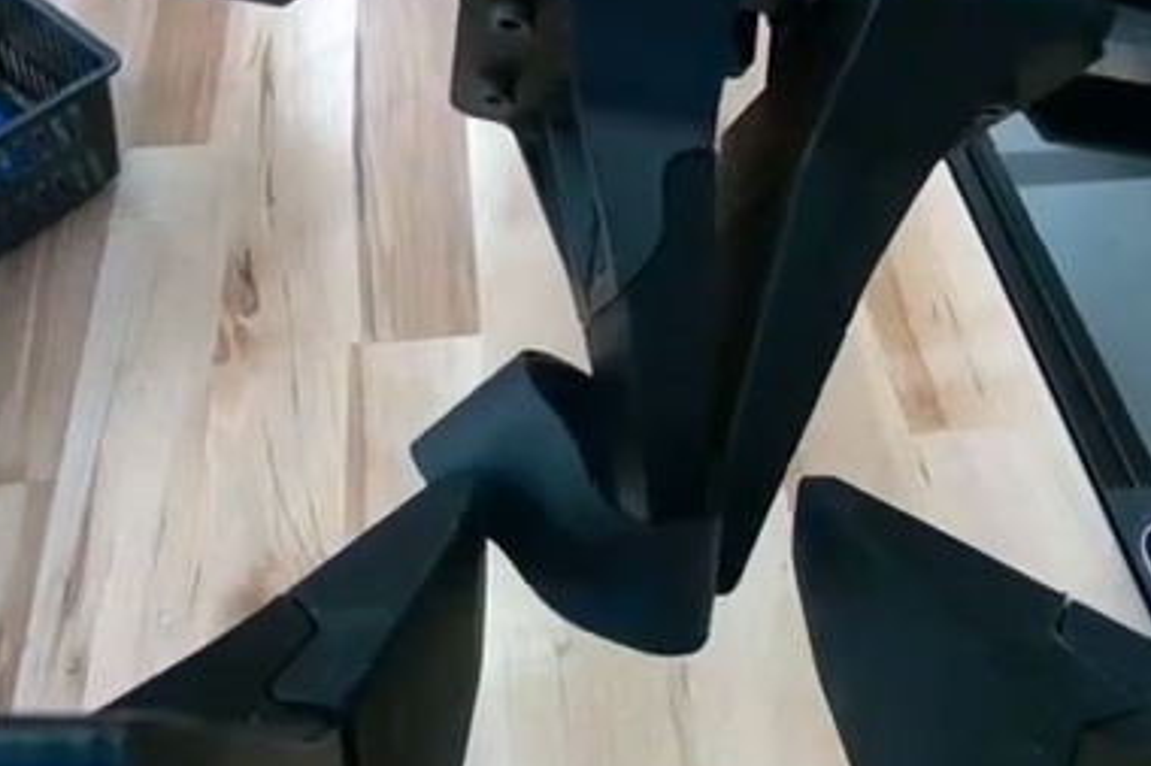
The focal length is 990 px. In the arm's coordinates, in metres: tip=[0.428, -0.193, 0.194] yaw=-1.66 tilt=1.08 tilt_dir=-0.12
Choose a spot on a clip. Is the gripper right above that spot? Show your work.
Clip: pixel (607, 522)
Going straight down, the gripper lands at: (642, 532)
Gap right in the image ≈ -0.004 m
Gap up in the image ≈ 0.001 m
Image right, in the arm's axes = (cos(yaw), sin(yaw)) = (cos(-1.66), sin(-1.66)) = (-0.089, -0.996)
Image up, in the arm's axes = (-sin(yaw), cos(yaw)) = (0.996, -0.089)
Move = gap right × image right + gap up × image up = -0.004 × (-0.089, -0.996) + 0.001 × (0.996, -0.089) = (0.001, 0.004) m
Target = tip + move = (0.428, -0.193) + (0.001, 0.004) = (0.429, -0.189) m
Length of the move = √(0.001² + 0.004²) = 0.004 m
Lined up (within 0.02 m)? 0.004 < 0.02, so yes
